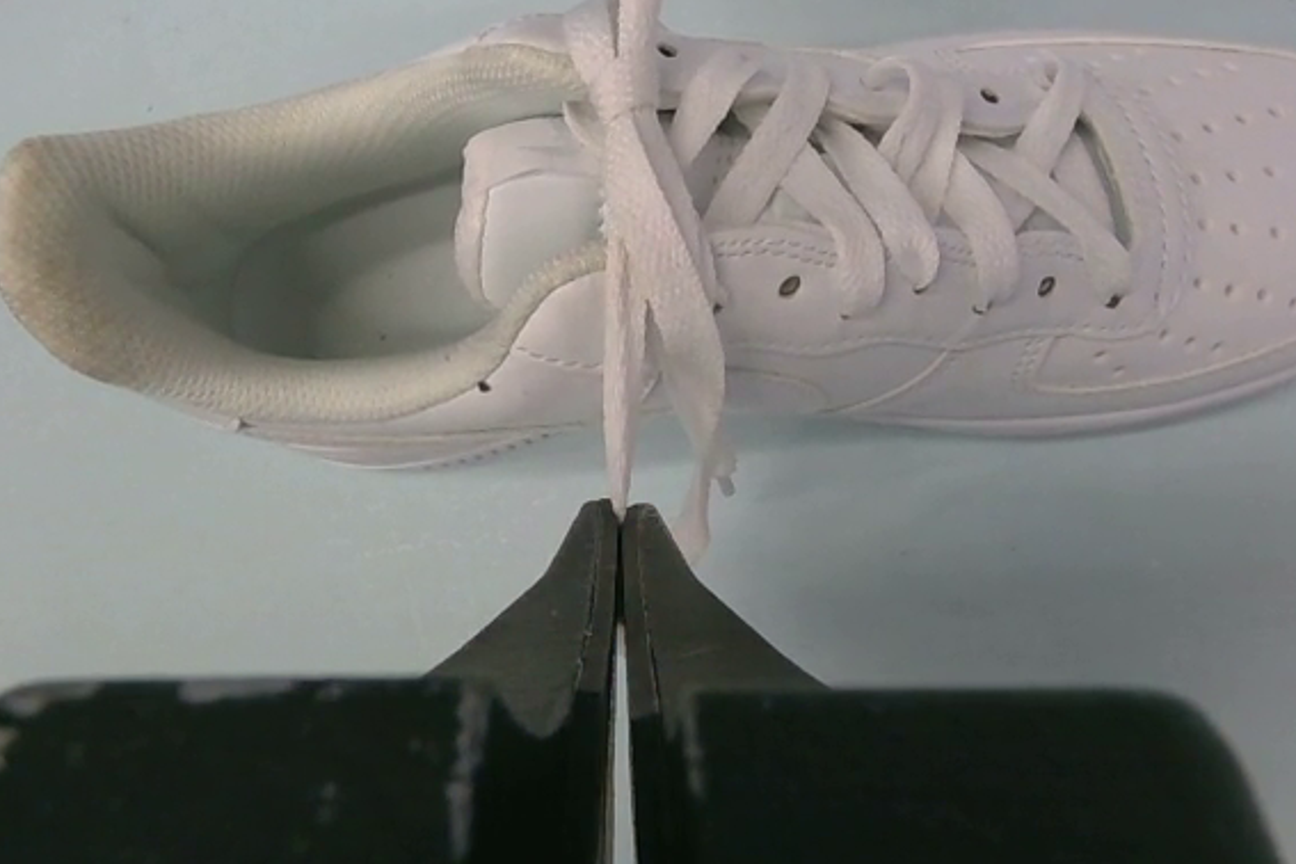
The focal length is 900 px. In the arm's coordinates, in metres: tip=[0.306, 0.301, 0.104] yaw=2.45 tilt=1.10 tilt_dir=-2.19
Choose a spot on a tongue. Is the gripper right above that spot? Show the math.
Tongue: at (531, 206)
Going straight down, the gripper lands at: (673, 555)
Gap right in the picture ≈ -0.012 m
Gap up in the picture ≈ 0.049 m
Picture right, in the arm's axes = (cos(yaw), sin(yaw)) = (cos(2.45), sin(2.45)) = (-0.770, 0.638)
Picture up, in the arm's axes = (-sin(yaw), cos(yaw)) = (-0.638, -0.770)
Move = gap right * picture right + gap up * picture up = -0.012 * (-0.770, 0.638) + 0.049 * (-0.638, -0.770) = (-0.022, -0.045) m
Target = tip + move = (0.306, 0.301) + (-0.022, -0.045) = (0.284, 0.256) m
Length of the move = sqrt((-0.022)^2 + (-0.045)^2) = 0.050 m
Lined up (within 0.02 m)? 0.050 >= 0.02, so no
